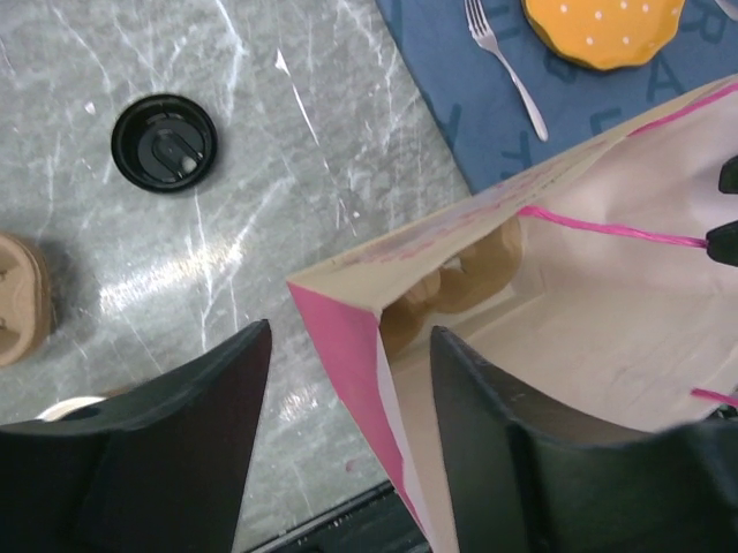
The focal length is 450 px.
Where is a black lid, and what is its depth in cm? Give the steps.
Position in the image: (165, 137)
Edges: (112, 143), (216, 143)
Size in pixels = 216 - 112 = 104 px
Physical size ≈ 8.7 cm
Depth = focal length * physical size / size in pixels = 450 * 8.7 / 104 = 37.6 cm
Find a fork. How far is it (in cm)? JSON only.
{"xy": [482, 33], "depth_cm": 46.1}
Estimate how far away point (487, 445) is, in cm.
7.8
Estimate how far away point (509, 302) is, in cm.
43.6
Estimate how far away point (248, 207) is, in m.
0.425
